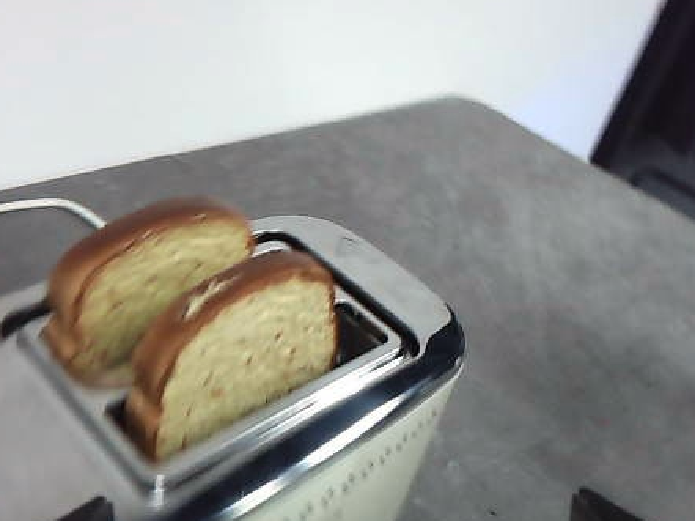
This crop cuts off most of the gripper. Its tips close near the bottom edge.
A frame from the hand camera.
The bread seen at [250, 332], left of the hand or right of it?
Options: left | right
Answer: left
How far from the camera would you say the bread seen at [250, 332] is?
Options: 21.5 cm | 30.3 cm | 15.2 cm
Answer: 30.3 cm
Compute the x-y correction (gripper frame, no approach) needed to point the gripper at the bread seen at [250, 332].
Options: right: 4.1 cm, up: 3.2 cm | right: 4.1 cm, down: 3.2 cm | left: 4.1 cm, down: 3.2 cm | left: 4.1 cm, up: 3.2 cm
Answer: left: 4.1 cm, down: 3.2 cm
